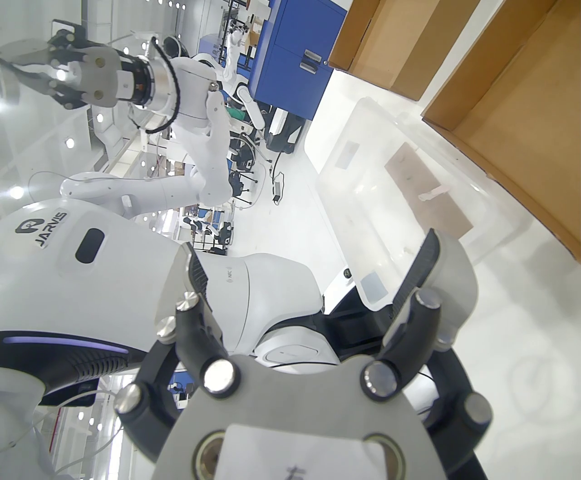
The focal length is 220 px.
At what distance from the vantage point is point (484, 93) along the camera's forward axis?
0.908 feet

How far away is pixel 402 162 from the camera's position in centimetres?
39.3

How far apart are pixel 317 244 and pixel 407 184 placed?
1485 millimetres

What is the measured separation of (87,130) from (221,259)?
17.096 feet

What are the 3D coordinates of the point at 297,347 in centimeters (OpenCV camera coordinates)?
(-0.3, 24.8, 45.7)

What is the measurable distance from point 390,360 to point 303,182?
7.432 feet

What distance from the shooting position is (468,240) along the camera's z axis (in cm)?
27.9

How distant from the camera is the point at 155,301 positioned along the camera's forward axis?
333mm

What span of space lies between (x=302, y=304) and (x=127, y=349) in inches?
13.23

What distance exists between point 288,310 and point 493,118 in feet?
1.527

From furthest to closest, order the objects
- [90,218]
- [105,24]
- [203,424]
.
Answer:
[105,24]
[90,218]
[203,424]

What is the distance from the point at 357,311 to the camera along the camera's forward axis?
0.928 m

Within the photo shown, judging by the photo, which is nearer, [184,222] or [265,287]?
[265,287]

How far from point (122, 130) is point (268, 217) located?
435.3 cm

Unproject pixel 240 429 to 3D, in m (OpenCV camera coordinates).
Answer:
(-0.013, 0.045, 0.047)

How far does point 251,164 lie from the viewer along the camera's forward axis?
12.201 ft

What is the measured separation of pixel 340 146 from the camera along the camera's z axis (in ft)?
1.407

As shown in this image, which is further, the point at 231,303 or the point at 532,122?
the point at 231,303

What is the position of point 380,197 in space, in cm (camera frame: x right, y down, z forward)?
(16.1, -6.4, 42.8)

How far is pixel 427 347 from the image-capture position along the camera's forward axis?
64 millimetres

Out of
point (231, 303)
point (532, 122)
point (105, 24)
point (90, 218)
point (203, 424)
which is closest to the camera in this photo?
point (203, 424)

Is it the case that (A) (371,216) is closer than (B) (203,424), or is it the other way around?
(B) (203,424)

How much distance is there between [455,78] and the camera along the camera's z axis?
10.15 inches
